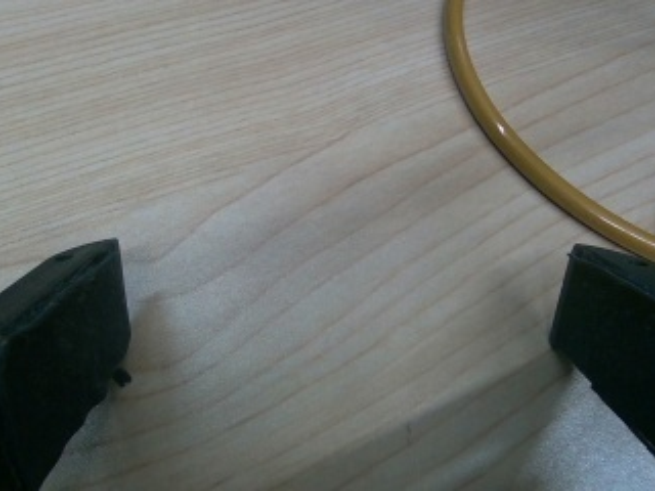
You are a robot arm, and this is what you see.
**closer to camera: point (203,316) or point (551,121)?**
point (203,316)

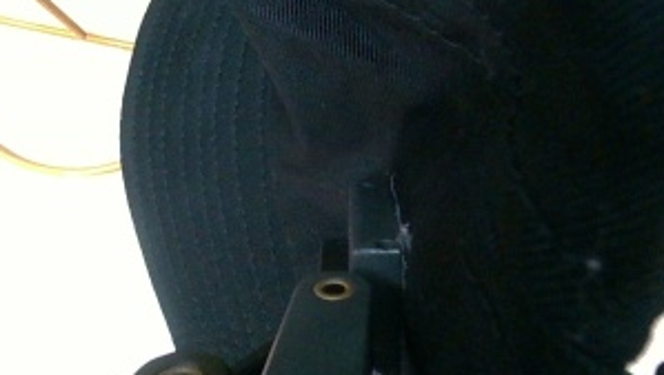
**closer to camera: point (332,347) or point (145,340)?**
point (332,347)

